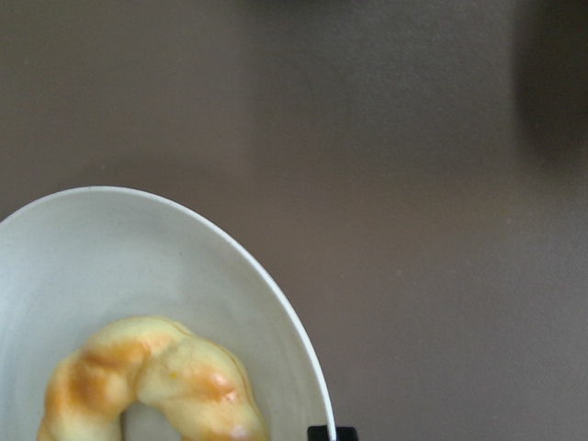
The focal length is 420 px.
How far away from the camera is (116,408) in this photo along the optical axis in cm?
16.8

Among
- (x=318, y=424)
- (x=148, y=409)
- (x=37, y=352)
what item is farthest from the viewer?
(x=37, y=352)

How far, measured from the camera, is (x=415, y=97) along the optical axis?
17.9cm

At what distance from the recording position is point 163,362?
0.526ft

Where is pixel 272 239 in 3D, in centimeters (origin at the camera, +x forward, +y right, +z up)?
(18.7, -1.0, -0.9)

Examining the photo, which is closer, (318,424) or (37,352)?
(318,424)

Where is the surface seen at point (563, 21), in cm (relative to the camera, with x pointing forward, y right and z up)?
(17.1, 10.9, 8.0)

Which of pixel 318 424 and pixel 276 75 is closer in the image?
pixel 318 424

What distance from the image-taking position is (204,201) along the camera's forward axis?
7.57 inches

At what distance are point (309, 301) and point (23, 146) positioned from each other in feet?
0.517

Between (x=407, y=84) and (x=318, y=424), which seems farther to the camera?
(x=407, y=84)

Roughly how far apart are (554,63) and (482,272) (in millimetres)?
89

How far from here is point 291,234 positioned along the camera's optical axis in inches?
7.31

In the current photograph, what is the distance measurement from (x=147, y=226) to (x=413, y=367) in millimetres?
126

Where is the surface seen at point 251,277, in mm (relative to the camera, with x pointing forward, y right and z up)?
(174, -18, -24)

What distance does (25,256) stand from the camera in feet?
0.624

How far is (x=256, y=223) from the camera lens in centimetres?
18.8

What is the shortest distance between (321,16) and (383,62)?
35 millimetres

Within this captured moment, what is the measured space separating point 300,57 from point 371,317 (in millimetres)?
117

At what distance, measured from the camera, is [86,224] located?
18.3cm

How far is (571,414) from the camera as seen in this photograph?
0.167 metres

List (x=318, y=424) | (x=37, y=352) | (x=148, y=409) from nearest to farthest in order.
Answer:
(x=318, y=424) → (x=148, y=409) → (x=37, y=352)

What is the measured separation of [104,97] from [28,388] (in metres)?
0.142
